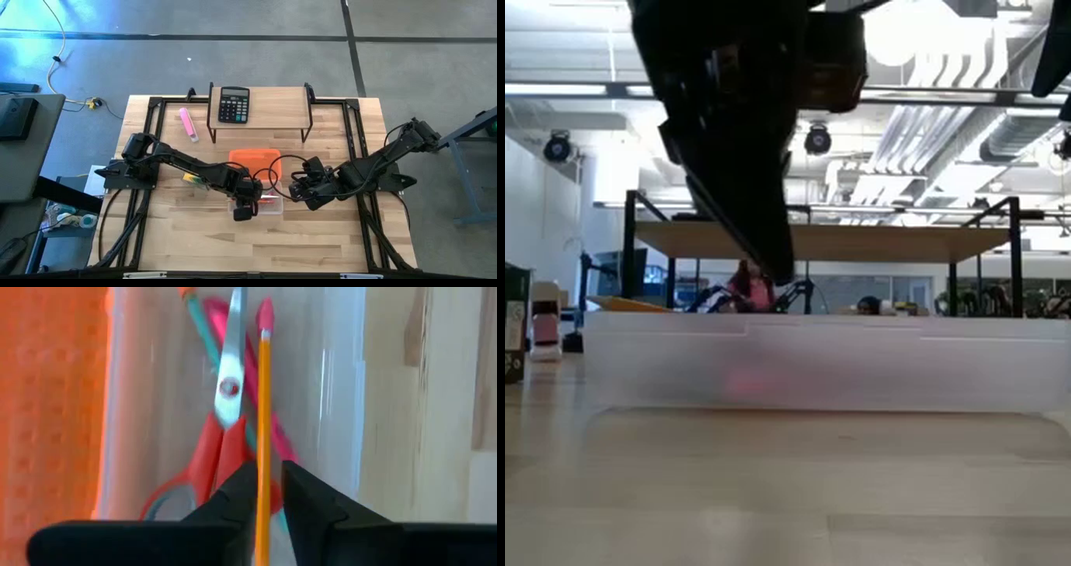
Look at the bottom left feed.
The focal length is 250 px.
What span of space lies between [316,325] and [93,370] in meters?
0.155

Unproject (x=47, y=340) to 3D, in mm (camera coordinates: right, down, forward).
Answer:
(-133, -58, 162)

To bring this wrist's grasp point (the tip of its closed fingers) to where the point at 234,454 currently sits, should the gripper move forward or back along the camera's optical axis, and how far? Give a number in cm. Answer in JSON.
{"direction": "forward", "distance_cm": 2.1}

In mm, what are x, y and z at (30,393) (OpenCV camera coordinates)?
(-143, -23, 161)

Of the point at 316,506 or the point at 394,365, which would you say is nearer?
the point at 316,506

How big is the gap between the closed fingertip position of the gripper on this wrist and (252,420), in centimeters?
4.1

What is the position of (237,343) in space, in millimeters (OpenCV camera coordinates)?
(-7, -47, 136)

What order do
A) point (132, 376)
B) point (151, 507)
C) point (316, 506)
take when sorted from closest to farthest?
point (316, 506) < point (151, 507) < point (132, 376)

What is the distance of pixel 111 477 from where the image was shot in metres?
0.164

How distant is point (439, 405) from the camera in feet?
0.600

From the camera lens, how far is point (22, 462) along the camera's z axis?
160 millimetres

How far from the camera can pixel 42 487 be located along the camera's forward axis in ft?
0.527

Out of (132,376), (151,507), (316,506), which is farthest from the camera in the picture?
(132,376)

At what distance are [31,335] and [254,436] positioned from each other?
0.524ft

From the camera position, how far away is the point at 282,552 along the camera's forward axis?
0.559 feet

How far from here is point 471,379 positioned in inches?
7.29

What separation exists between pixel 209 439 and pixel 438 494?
6.73 inches

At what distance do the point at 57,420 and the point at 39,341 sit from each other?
0.173ft

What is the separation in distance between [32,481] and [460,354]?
0.311 metres

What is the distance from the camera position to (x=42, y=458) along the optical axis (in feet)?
0.528

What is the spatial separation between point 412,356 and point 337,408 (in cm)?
7.0

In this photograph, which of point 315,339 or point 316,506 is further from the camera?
point 315,339

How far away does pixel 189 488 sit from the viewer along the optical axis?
13.5 centimetres

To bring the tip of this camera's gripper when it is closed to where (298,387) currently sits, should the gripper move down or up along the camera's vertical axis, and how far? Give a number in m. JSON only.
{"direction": "up", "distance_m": 0.047}

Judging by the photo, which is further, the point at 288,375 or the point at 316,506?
the point at 288,375

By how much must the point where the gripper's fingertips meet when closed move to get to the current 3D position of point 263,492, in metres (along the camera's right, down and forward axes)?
(-0.004, 0.010, 0.005)

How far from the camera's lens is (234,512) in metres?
0.062
